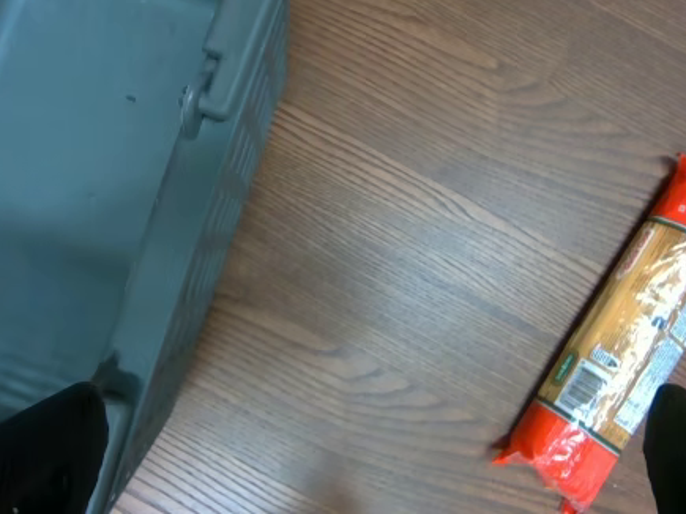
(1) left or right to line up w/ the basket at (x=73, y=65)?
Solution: Left.
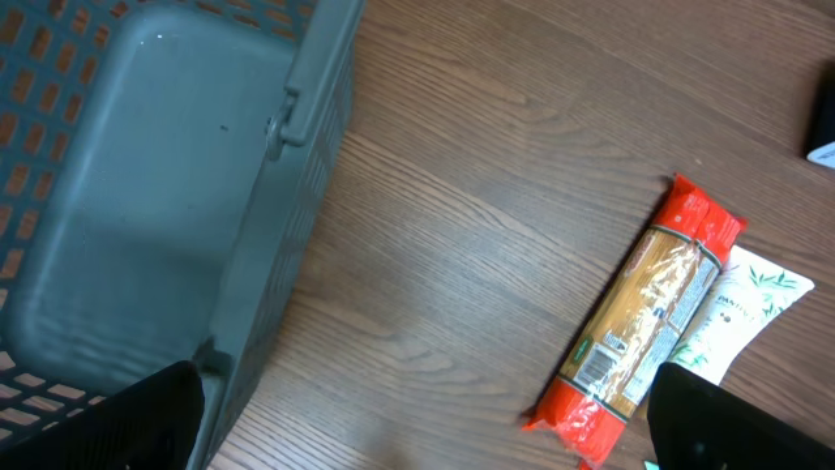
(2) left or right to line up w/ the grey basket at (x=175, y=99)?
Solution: Left.
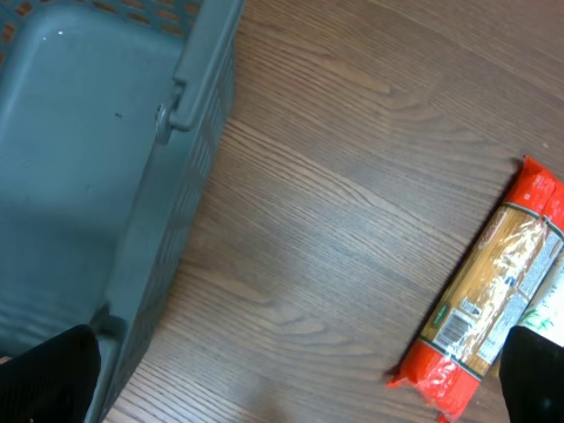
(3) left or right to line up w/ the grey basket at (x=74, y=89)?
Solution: Left.
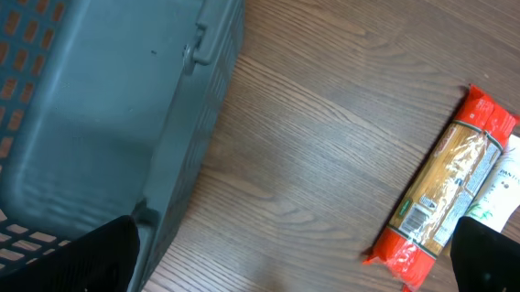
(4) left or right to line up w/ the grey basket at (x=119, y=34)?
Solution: Left.
